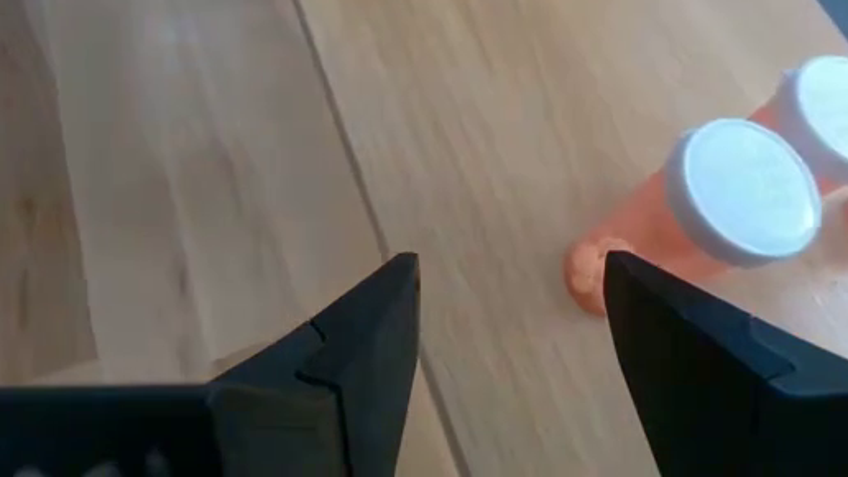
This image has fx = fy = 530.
If the camera pans right, will the pink bottle at (x=720, y=214) drift toward the middle of the frame? Format: JSON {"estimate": "yes"}
To slide the pink bottle at (x=720, y=214) toward the centre of the photo, which side of it should you push on, right or left? Format: JSON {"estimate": "right"}
Nudging the white cap at (x=743, y=189) so it sits nearer the image's vertical centre line means moving it which way, right or left? Format: JSON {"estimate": "left"}
